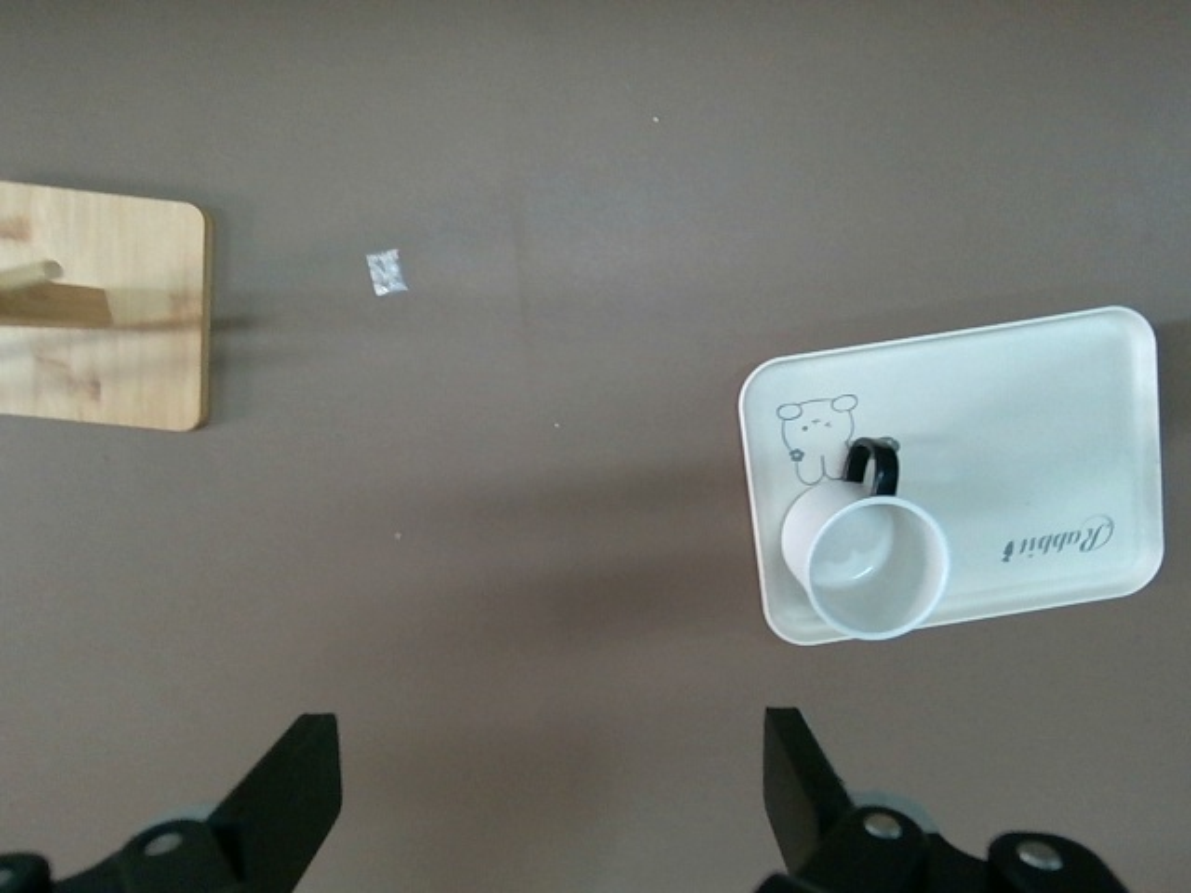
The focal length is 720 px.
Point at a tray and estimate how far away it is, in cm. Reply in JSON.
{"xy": [1024, 423], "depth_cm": 53.3}
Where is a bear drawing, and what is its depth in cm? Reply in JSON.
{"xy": [816, 426], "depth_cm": 53.0}
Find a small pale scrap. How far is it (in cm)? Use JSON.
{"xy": [382, 265], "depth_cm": 50.8}
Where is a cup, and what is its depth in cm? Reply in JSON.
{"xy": [866, 553], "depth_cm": 54.4}
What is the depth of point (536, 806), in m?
0.570
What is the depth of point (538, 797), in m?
0.569
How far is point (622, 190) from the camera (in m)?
0.505
